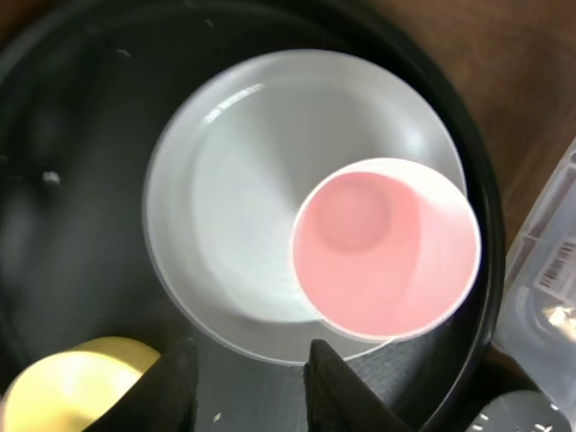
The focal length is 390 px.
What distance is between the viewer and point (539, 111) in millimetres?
244

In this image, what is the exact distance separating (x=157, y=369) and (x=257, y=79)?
187 millimetres

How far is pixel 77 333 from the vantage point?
27.0cm

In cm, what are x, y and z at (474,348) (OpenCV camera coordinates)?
(11.2, 8.0, 24.7)

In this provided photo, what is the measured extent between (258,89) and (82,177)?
5.22 inches

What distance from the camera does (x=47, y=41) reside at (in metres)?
0.228

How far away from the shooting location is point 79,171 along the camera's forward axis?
0.820 feet

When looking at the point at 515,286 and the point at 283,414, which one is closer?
the point at 515,286

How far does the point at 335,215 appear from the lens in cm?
24.5

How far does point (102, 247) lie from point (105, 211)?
26mm

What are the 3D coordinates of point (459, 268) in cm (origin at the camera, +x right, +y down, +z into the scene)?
(6.9, 2.1, 16.6)

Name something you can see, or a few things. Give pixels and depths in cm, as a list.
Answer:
- pale plate [228, 192]: 24.8 cm
- pink cup [384, 246]: 24.4 cm

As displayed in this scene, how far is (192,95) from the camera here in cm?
24.1

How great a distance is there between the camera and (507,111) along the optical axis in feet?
0.801

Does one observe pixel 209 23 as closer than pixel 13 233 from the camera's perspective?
Yes

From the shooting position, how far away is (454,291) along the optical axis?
6.53 inches

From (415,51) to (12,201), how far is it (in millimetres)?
276
